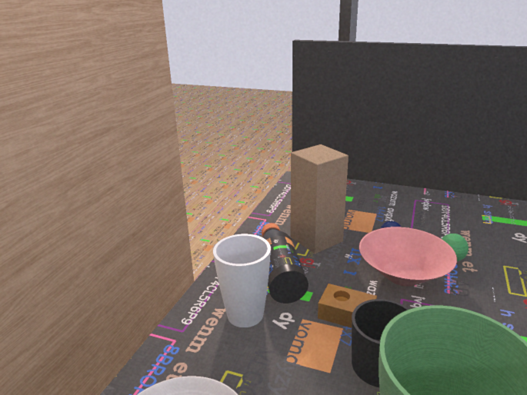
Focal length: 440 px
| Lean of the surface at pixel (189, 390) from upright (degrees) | 38 |
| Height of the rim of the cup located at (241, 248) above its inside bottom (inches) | 3.8 |
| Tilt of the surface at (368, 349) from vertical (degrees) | 3 |
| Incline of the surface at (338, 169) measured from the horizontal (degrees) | 90 |
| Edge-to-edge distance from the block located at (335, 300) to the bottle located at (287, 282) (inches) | 0.9 |
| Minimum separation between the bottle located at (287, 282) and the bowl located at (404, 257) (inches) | 3.4 |
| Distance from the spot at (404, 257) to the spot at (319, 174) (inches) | 7.2 |
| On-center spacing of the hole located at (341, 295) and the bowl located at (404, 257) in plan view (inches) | 5.0 |
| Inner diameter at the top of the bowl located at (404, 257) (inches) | 5.1 |
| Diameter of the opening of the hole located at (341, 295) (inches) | 0.8 |
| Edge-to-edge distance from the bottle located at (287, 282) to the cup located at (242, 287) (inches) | 0.3 |
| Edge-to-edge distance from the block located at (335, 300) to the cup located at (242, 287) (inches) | 2.6 |
